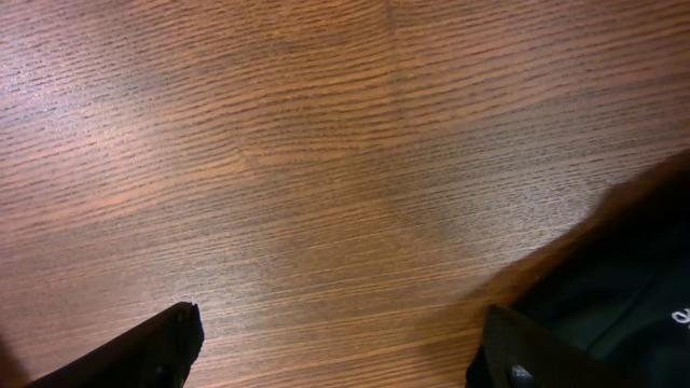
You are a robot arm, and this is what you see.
1. I'm checking: the surface at column 387, row 323 further than 30 centimeters from the camera? (Y/N)
N
2. The surface at column 221, row 288 — depth (cm)?
18.8
3. Is the surface at column 639, row 77 set back farther from the camera than the surface at column 97, row 260? (Y/N)
N
4. Find the depth of the surface at column 557, row 327. I need it in cm.
17.6
5. Can you tell how far the surface at column 32, row 116 is from the camera (cm)?
15.4
